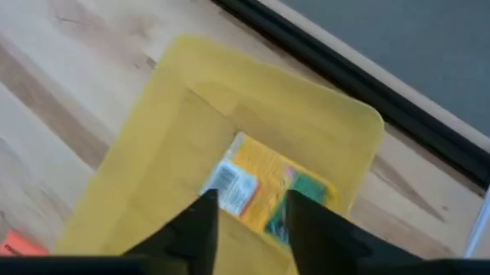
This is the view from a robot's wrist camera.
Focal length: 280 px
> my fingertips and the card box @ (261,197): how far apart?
About 15.0 cm from the card box @ (261,197).
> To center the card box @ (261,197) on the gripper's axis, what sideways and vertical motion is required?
You'd move 2.2 cm right and 7.2 cm down.
